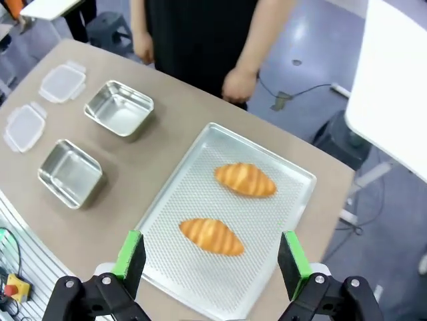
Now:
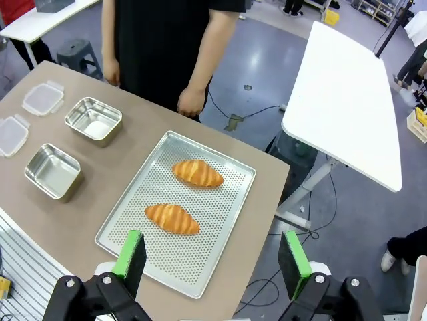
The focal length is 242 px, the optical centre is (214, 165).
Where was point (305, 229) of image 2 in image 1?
[350, 224]
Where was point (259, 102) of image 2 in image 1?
[308, 79]
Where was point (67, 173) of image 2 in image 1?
[87, 174]
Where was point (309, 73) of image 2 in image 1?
[372, 55]
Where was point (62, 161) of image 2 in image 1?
[82, 159]
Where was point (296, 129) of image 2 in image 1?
[361, 124]
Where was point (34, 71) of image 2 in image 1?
[53, 52]
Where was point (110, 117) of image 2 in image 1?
[139, 104]
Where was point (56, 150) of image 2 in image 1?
[73, 148]
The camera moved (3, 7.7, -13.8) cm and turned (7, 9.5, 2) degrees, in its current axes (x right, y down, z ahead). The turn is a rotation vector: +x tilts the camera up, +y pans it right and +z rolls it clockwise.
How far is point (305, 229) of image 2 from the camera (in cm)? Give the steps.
In image 1: (350, 224)
Lens distortion: too large to triangulate
Estimated depth: about 159.3 cm
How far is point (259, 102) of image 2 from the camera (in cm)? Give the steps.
In image 1: (308, 79)
Lens distortion: too large to triangulate
Estimated depth: about 214.0 cm
